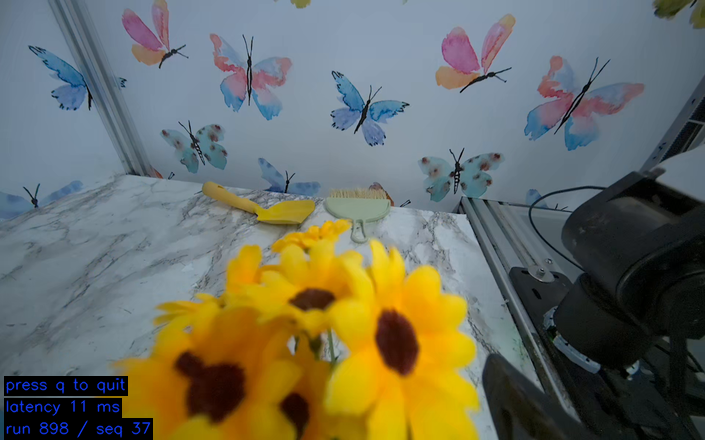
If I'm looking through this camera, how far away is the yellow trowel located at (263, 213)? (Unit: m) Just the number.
0.397
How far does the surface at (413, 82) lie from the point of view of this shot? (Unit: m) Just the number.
0.428
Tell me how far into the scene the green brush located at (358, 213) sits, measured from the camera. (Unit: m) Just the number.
0.425
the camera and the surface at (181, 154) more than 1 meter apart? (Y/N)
N
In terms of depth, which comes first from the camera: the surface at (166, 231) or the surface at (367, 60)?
surface at (166, 231)
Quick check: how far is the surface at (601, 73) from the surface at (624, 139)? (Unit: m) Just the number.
0.122
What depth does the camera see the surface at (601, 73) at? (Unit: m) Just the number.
0.386
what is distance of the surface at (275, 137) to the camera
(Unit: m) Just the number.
0.515
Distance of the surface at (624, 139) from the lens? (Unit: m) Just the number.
0.425
